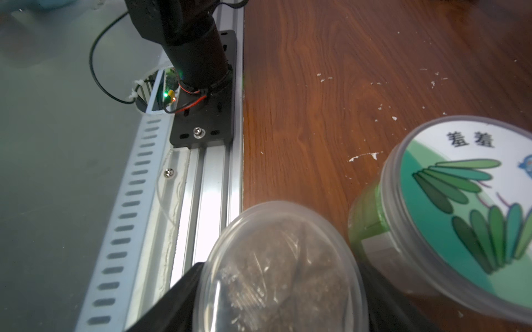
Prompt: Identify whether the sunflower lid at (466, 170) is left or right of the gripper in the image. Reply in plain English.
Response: Looks like right.

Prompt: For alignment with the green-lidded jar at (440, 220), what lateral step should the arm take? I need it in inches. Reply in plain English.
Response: Something like 2.8in right.

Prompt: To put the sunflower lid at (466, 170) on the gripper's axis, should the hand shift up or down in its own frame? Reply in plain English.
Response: It's up.

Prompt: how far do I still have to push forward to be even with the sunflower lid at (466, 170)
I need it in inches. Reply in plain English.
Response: Roughly 0.6in ahead of the tips.

